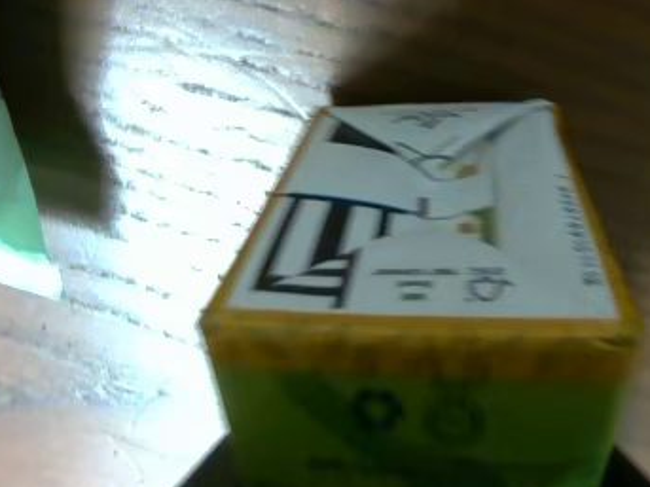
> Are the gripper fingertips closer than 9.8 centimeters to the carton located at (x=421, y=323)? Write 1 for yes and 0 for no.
1
